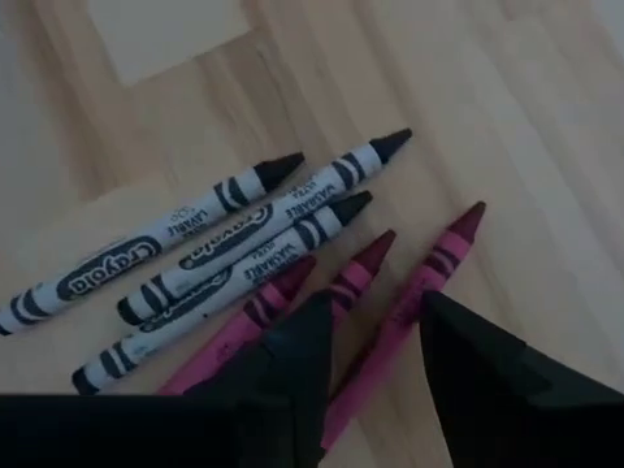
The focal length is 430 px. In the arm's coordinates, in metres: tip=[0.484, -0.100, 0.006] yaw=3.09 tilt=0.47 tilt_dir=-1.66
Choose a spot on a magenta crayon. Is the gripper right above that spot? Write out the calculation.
Magenta crayon: pixel (449, 252)
Where the gripper would land: (371, 305)
Error right in the image ≈ 0.019 m
Error up in the image ≈ 0.015 m
Image right, in the arm's axes = (cos(yaw), sin(yaw)) = (cos(3.09), sin(3.09)) = (-0.999, 0.052)
Image up, in the arm's axes = (-sin(yaw), cos(yaw)) = (-0.052, -0.999)
Move = error right × image right + error up × image up = 0.019 × (-0.999, 0.052) + 0.015 × (-0.052, -0.999) = (-0.020, -0.014) m
Goal = tip + move = (0.484, -0.100) + (-0.020, -0.014) = (0.464, -0.114) m
Distance to move = √((-0.020)² + (-0.014)²) = 0.024 m
Lined up (within 0.02 m)? 0.024 ≥ 0.02, so no
